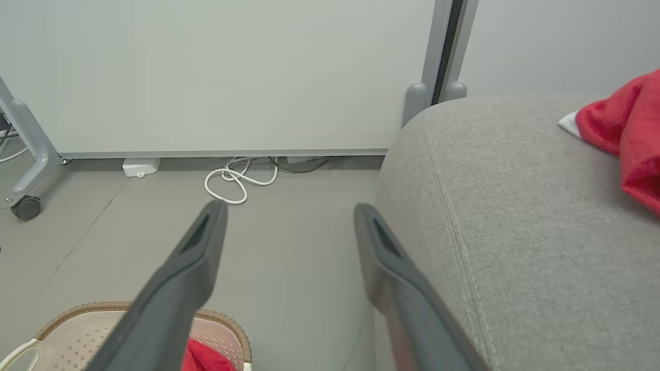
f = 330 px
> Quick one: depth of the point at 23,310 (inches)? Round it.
Somewhere near 21 in.
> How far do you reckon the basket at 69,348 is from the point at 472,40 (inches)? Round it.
About 32 in, straight-line.
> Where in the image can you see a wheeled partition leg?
22,188
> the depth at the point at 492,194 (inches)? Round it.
That's 11 in.
